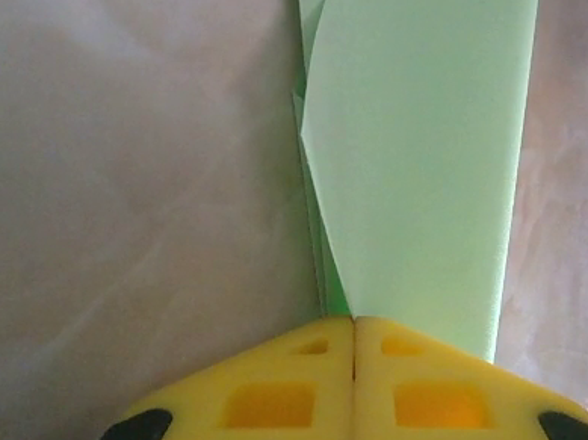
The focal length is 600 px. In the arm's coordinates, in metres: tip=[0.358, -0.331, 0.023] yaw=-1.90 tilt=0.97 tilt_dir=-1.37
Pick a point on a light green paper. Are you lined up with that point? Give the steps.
Light green paper: pixel (423, 40)
Spot straight below the gripper: (317, 337)
Error right in the image ≈ 0.010 m
Error up in the image ≈ 0.049 m
Image right, in the arm's axes = (cos(yaw), sin(yaw)) = (cos(-1.90), sin(-1.90)) = (-0.323, -0.946)
Image up, in the arm's axes = (-sin(yaw), cos(yaw)) = (0.946, -0.323)
Move = error right × image right + error up × image up = 0.010 × (-0.323, -0.946) + 0.049 × (0.946, -0.323) = (0.043, -0.025) m
New position = tip + move = (0.358, -0.331) + (0.043, -0.025) = (0.401, -0.356) m
Length of the move = √(0.043² + (-0.025)²) = 0.050 m
Lined up (within 0.02 m)? 0.050 ≥ 0.02, so no
